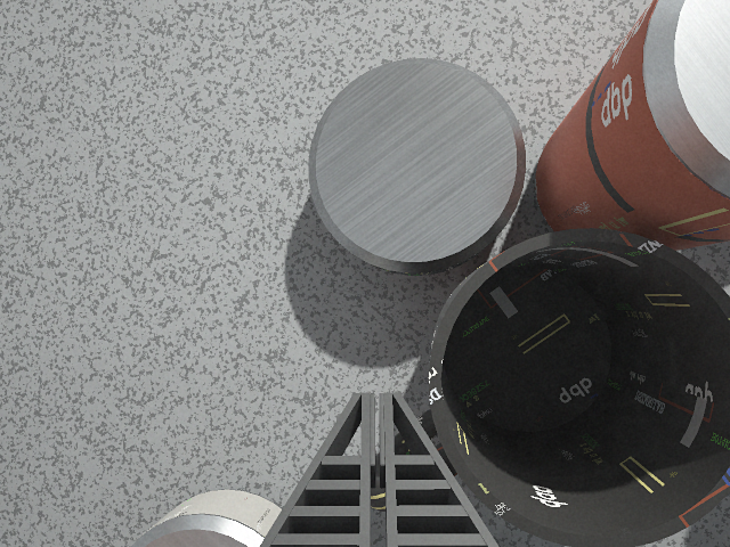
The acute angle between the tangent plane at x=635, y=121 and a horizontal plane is 90 deg.
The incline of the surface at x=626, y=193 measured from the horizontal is 90 deg.
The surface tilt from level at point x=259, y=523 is 90 deg.
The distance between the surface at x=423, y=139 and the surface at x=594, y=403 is 13 cm.
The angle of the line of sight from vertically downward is 8 deg.
